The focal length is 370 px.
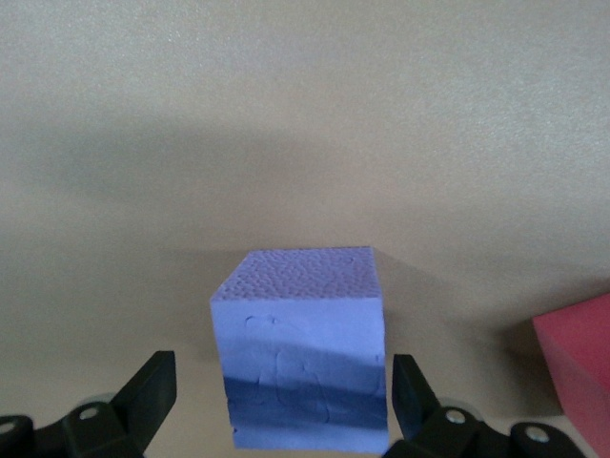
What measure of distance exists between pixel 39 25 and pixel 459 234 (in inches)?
8.39

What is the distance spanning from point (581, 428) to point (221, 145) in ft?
0.700

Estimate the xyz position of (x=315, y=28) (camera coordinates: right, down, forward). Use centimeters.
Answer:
(0.3, -8.6, 15.5)

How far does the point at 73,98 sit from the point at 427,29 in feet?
0.532

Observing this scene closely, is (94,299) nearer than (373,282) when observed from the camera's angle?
No

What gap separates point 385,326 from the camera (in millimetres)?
186

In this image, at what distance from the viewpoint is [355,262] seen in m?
0.156

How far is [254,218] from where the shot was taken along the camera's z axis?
0.586ft

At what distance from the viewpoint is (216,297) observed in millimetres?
129

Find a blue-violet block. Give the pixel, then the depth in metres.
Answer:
(305, 348), 0.127 metres

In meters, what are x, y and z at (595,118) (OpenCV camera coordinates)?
(0.119, -0.048, 0.152)

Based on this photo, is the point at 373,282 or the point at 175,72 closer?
the point at 373,282

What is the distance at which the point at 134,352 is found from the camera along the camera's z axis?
8.09 inches

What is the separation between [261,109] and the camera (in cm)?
16.5

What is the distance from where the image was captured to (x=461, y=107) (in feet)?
0.513

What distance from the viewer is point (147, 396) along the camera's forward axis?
0.125 m

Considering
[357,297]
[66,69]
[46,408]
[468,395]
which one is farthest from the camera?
[46,408]

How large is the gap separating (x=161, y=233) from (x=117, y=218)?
2.4 centimetres
